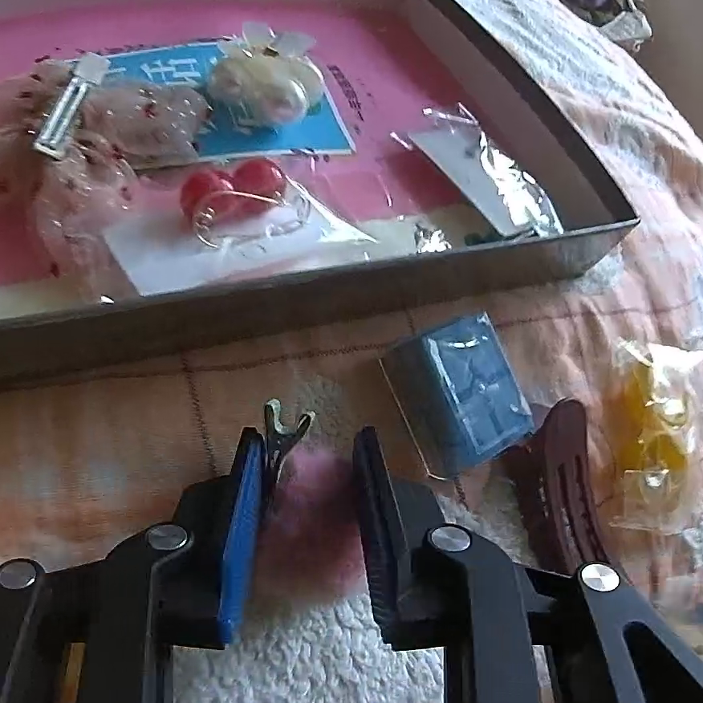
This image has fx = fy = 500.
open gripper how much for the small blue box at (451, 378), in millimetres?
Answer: 36
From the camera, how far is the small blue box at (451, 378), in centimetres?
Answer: 13
